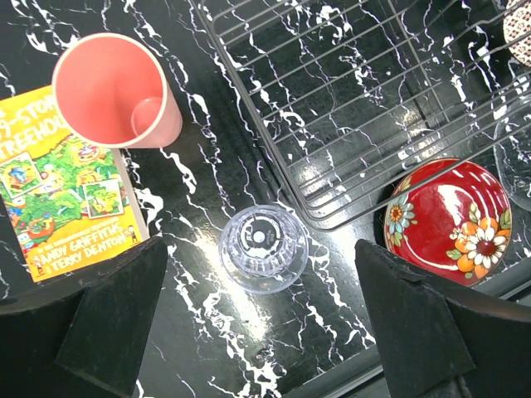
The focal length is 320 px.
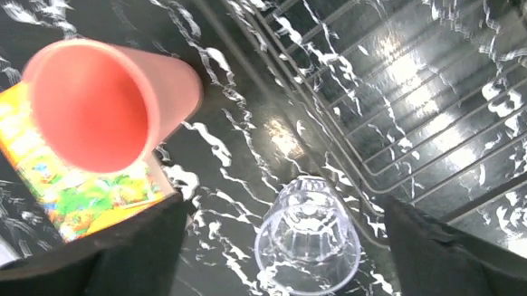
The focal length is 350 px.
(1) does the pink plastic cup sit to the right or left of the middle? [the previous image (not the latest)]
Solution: Left
